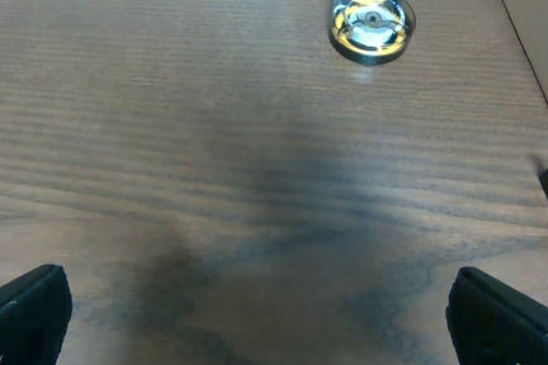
The gripper is lined up with the tape roller seen at [372, 27] once it moves 6cm to the right and 3cm up.
Looking through the camera, the tape roller seen at [372, 27] is about 23cm away.
